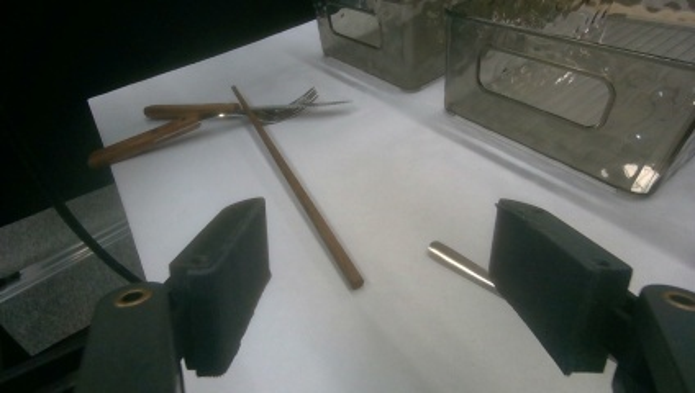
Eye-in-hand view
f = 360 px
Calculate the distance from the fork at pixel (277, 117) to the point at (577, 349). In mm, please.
Best guess: 285mm.
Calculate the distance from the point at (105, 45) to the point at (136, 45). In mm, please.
Best guess: 79mm.
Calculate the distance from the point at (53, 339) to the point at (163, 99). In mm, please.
Best guess: 960mm.
